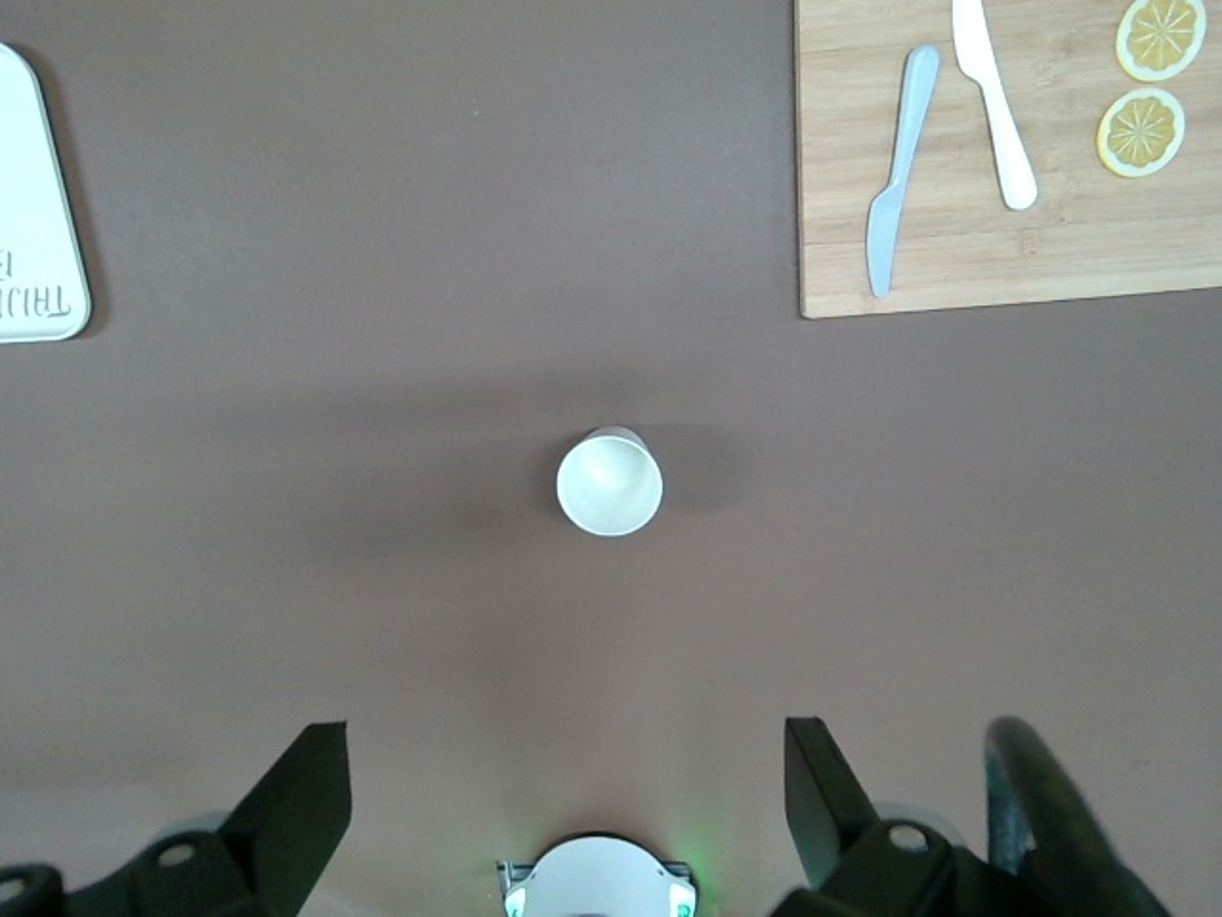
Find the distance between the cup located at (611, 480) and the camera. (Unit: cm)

59.1 cm

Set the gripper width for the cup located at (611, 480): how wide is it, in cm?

8.1 cm

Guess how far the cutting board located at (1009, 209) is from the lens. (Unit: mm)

546 mm

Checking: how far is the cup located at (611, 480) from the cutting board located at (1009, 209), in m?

0.362 m

